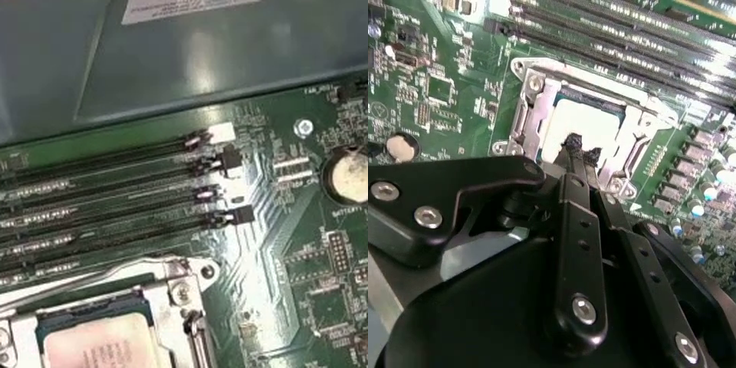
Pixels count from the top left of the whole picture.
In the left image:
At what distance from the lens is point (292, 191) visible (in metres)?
0.223

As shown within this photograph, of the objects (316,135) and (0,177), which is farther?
(316,135)

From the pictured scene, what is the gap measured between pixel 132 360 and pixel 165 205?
0.058 m

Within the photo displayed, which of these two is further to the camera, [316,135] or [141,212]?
[316,135]

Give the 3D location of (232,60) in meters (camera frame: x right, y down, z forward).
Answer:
(0.014, -0.036, 0.162)

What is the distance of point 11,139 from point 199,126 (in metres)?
0.072

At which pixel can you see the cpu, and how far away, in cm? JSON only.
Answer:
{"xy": [94, 353], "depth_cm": 19.0}

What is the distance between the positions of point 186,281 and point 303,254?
0.165 ft

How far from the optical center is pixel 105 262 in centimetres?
20.0

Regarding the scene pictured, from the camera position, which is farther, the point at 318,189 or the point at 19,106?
the point at 318,189

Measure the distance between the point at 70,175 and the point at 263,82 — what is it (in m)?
0.081

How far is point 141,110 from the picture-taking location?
201 millimetres

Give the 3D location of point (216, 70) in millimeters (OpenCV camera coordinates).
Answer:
(9, -34, 168)

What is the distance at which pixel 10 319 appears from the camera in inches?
7.37

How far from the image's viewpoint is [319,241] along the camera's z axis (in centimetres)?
22.5

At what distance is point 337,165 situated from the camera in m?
0.223

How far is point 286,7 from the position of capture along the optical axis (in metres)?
0.124

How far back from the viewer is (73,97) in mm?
155
